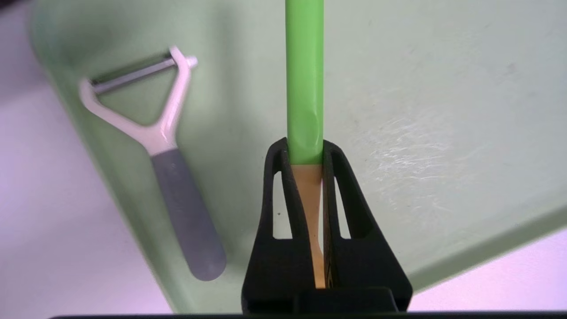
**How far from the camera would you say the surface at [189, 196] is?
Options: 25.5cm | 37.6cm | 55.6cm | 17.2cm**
17.2cm

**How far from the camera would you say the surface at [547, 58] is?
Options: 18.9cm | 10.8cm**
18.9cm

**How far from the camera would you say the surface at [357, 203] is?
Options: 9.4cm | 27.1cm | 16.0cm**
9.4cm

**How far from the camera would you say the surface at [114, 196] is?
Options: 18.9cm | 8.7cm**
18.9cm

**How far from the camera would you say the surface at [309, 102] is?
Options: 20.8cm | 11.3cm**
11.3cm

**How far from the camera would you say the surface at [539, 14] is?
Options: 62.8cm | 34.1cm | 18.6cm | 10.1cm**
18.6cm

